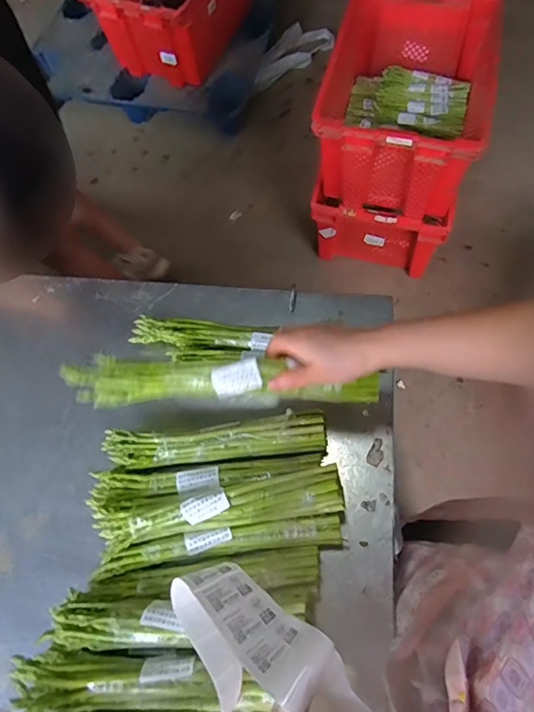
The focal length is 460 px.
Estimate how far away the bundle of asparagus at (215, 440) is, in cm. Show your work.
Endpoints: (103, 452), (325, 430)
Physical span ≈ 27.6 cm
Apparent span = sqrt((325 - 103)^2 + (452 - 430)^2) = 223 px
Distance from the camera = focal length * physical span / apparent span = 460 * 27.6 / 223 = 56.9 cm
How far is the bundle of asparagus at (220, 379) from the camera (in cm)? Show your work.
Endpoints: (64, 381), (380, 381)
Physical span ≈ 34.3 cm
Apparent span = 380 - 64 = 316 px
Distance from the camera = focal length * physical span / apparent span = 460 * 34.3 / 316 = 49.9 cm
